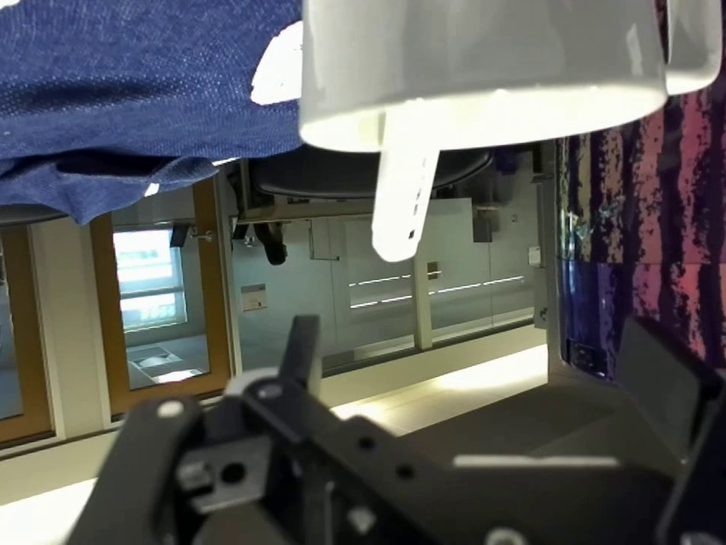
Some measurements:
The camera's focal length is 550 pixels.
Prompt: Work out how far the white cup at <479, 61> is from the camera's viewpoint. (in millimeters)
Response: 110 mm

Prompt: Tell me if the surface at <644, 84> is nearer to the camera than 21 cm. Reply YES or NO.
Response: YES

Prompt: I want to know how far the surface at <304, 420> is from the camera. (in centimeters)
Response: 10.4 cm

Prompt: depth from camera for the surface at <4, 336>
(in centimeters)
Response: 382.7 cm

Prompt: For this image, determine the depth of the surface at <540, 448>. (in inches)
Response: 131.6 in

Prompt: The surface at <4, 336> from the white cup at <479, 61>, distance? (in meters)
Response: 4.499 m

